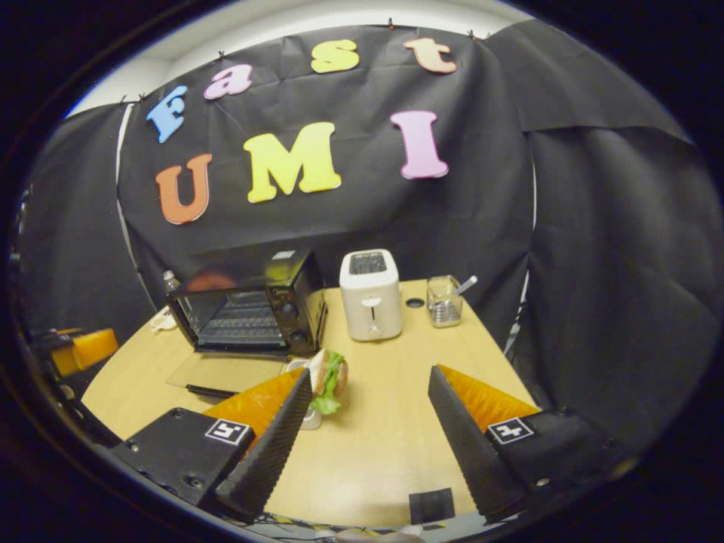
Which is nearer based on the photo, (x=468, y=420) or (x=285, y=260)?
(x=468, y=420)

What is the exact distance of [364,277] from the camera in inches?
19.73

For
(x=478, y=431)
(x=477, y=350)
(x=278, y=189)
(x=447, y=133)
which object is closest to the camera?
(x=478, y=431)

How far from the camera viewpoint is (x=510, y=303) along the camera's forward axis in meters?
0.893

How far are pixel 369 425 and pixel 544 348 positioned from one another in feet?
2.753

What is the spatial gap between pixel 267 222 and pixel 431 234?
58.7cm

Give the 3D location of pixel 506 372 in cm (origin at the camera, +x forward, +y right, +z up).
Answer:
(36.8, 28.4, -22.4)

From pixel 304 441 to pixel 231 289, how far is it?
1.153ft

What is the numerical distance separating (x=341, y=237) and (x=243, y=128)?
651mm

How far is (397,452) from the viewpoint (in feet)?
0.840

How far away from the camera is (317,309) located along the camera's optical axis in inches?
21.78

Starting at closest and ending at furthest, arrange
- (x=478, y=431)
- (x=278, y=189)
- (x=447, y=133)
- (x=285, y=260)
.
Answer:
(x=478, y=431) < (x=285, y=260) < (x=447, y=133) < (x=278, y=189)

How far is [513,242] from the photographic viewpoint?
786 mm

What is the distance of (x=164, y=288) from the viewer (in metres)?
0.880

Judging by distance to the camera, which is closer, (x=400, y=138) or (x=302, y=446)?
(x=302, y=446)

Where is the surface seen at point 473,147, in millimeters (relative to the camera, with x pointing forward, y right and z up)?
(675, 392, 500)

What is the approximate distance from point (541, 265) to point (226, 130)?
1.381 m

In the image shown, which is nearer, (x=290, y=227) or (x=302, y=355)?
(x=302, y=355)

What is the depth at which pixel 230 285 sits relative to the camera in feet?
1.459

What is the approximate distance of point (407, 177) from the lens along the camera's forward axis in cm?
73.6

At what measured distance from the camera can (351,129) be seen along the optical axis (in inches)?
27.45

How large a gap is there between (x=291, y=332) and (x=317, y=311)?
3.86 inches

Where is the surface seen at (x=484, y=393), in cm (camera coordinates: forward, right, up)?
(9.5, 6.2, -7.0)
